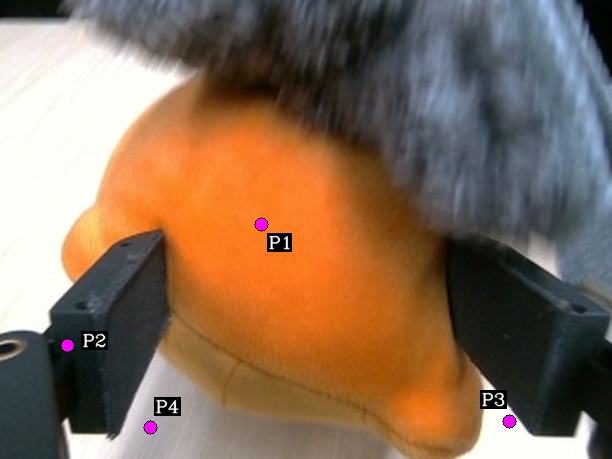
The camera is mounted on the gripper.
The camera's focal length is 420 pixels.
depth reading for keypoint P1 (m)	0.08
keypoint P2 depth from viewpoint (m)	0.06
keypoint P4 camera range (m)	0.16
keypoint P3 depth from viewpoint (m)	0.16
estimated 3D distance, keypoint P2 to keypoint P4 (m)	0.11
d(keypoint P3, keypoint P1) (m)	0.13
